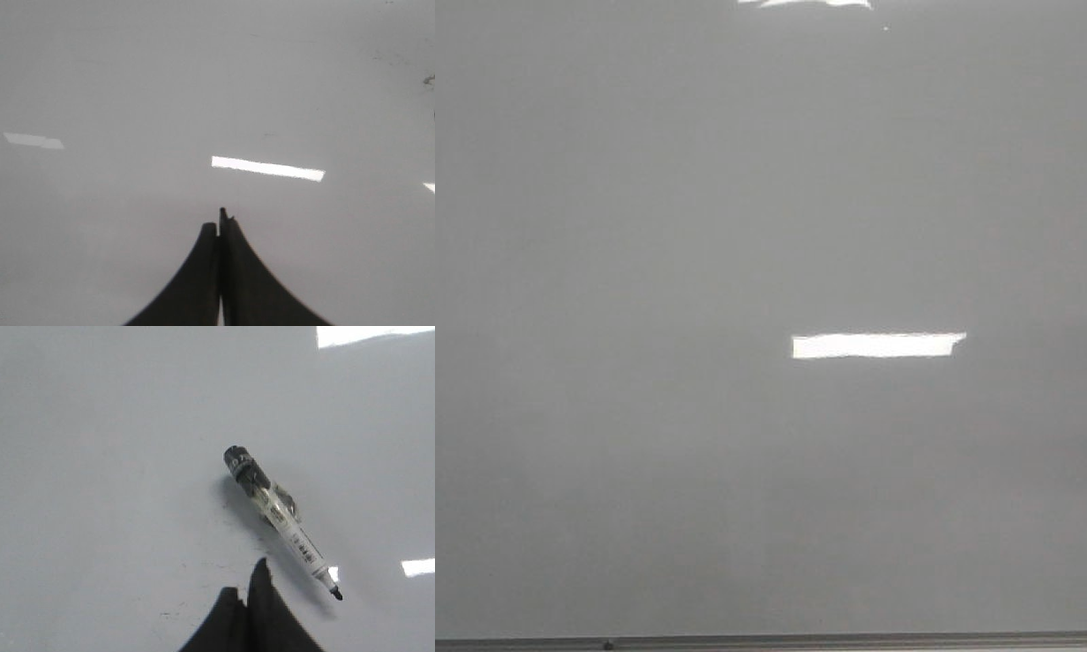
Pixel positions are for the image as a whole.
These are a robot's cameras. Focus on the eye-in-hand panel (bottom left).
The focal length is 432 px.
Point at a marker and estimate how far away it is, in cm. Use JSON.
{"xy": [283, 522], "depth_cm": 31.7}
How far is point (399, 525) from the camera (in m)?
0.334
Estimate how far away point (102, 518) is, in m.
0.359
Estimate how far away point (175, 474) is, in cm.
36.1
